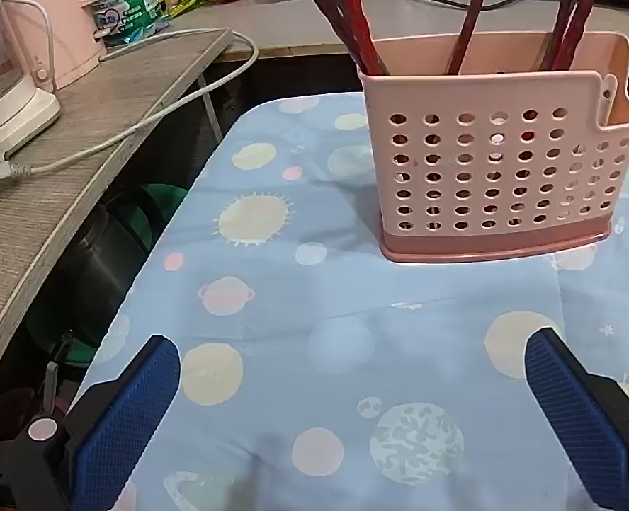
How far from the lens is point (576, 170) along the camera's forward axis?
239mm

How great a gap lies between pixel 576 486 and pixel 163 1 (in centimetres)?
100.1

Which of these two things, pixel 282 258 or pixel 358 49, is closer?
pixel 358 49

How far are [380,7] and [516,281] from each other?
19.59 inches

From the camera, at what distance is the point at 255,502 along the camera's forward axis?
0.220 m

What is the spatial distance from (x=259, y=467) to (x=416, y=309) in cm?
14.4

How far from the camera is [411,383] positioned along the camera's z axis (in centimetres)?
25.2

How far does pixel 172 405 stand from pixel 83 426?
8.31 inches

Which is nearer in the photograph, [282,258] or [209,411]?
[209,411]

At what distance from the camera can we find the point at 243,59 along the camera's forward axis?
554 millimetres

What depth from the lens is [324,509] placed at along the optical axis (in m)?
0.212

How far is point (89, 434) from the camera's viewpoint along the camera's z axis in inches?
2.87

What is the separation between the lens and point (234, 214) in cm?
38.3

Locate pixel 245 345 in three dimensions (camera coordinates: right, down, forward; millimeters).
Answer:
(-47, 62, 292)

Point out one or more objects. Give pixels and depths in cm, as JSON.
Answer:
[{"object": "pink plastic basket", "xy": [497, 165], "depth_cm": 24.1}, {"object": "light blue cloth", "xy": [348, 336], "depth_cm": 28.3}]

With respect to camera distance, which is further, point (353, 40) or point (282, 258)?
point (282, 258)

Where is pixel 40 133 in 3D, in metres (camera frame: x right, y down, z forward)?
(-0.332, -0.135, 0.433)

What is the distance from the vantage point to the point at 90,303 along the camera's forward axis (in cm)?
52.0
